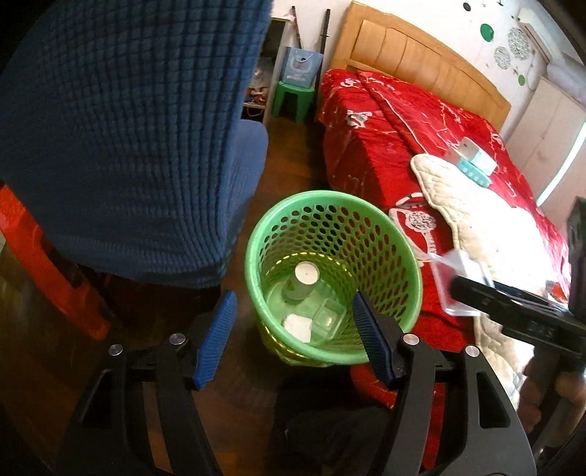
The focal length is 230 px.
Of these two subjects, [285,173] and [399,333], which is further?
[285,173]

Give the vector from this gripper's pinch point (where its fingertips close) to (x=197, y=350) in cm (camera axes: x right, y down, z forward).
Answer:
(-3.5, 0.7, -6.1)

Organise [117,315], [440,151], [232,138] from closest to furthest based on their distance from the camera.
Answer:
1. [232,138]
2. [117,315]
3. [440,151]

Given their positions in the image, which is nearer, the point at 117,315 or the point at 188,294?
the point at 117,315

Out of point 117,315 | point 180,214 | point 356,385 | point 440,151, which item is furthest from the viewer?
point 440,151

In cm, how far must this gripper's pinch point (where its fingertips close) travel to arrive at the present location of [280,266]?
36.5

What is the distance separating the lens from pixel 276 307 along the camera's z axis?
48.6cm

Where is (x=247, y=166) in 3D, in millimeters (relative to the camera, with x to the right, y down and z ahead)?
(-89, -133, 407)

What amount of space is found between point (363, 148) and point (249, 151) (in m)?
0.34

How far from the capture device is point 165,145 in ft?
0.39

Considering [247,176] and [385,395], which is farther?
[247,176]

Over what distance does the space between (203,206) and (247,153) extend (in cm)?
28.9

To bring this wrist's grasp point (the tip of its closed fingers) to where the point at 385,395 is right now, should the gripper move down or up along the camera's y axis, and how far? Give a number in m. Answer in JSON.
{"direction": "down", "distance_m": 0.195}

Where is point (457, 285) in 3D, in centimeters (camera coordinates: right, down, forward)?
(12.3, 3.7, 13.5)

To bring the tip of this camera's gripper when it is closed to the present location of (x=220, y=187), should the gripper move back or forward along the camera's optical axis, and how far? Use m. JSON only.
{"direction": "forward", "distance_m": 0.039}

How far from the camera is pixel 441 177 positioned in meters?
0.42

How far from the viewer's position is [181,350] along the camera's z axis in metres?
0.07

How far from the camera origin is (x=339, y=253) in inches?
18.59

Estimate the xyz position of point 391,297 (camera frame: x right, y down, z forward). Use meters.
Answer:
(0.166, 0.105, 0.354)

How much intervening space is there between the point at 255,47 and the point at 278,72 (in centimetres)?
144.3

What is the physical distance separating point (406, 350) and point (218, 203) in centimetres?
17.6

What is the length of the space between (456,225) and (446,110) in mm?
1340

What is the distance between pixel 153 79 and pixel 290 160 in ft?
3.87

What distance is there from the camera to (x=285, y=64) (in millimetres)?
1222

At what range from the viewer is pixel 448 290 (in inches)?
6.08

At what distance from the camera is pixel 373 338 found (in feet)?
0.27

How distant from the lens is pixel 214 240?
24.0 cm
